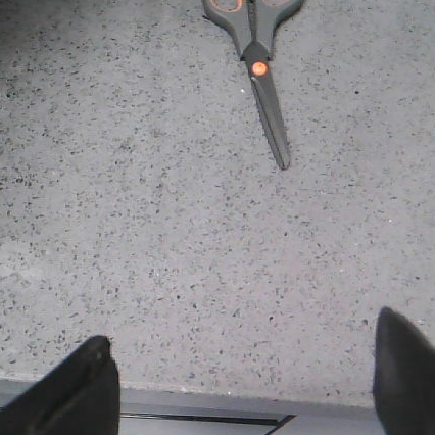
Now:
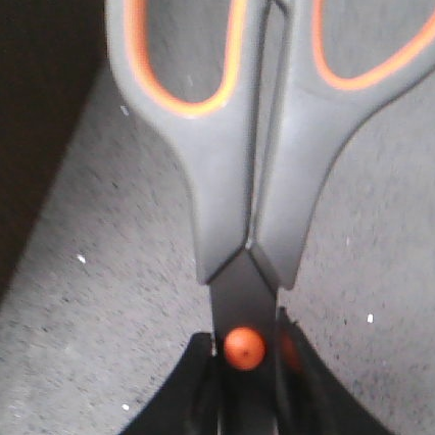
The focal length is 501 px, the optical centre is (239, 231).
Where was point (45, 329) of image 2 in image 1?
[9, 95]
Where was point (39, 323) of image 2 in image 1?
[1, 90]
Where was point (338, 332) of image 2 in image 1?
[319, 79]
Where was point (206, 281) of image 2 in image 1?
moved
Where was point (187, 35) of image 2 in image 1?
out of view
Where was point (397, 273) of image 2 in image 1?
[365, 31]
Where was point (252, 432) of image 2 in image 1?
moved
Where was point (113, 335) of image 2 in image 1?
[85, 96]
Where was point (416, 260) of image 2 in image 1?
[380, 21]
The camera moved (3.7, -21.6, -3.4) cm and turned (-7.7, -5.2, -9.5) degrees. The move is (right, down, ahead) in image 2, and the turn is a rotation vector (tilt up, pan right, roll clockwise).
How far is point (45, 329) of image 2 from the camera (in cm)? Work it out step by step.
Same point in image 1: (9, 95)
Lens distortion: small
Corrected for the turn = (9, 95) rotated by (7.7, 5.2, 9.5) degrees = (83, -8)
Parallax in y = -8 − 329 = -337 px
Pixels from centre = -8 − 231 = -239 px
Depth = (focal length × move down − pixels from centre × move ahead) ÷ parallax = (501 × (-21.6) − (-239) × (-3.4)) ÷ (-337) = (-10821.6 − 812.6) ÷ (-337) = -11634.2 ÷ (-337) = 34.5 cm
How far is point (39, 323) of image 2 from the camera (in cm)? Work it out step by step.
Same point in image 1: (1, 90)
Lens distortion: small
Corrected for the turn = (1, 90) rotated by (7.7, 5.2, 9.5) degrees = (76, -14)
Parallax in y = -14 − 323 = -337 px
Pixels from centre = -14 − 231 = -245 px
Depth = (focal length × move down − pixels from centre × move ahead) ÷ parallax = (501 × (-21.6) − (-245) × (-3.4)) ÷ (-337) = (-10821.6 − 833) ÷ (-337) = -11654.6 ÷ (-337) = 34.6 cm
